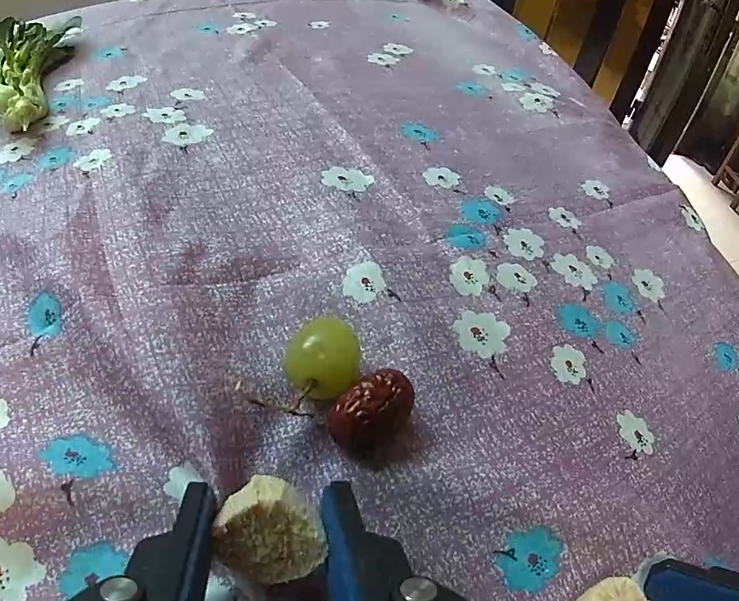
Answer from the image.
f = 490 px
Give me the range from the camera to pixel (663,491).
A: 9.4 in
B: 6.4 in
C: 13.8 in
B

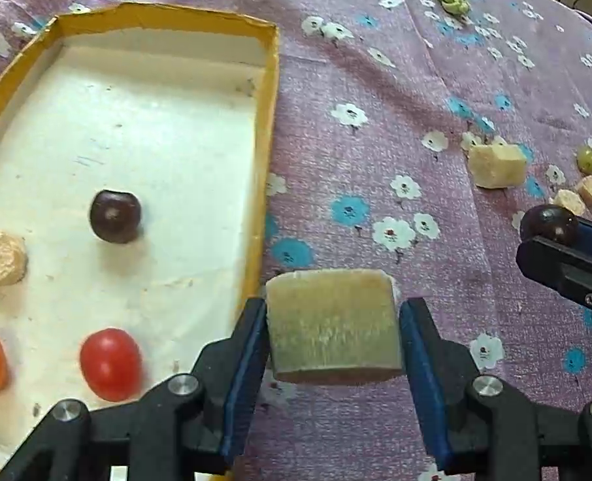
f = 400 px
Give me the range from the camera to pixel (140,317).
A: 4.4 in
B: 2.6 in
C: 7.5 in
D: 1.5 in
C

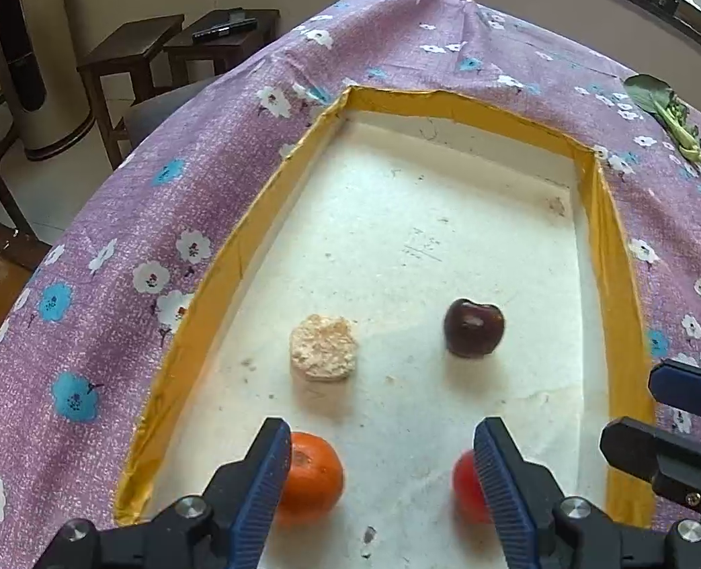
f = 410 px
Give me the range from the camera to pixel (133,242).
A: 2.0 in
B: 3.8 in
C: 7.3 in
C

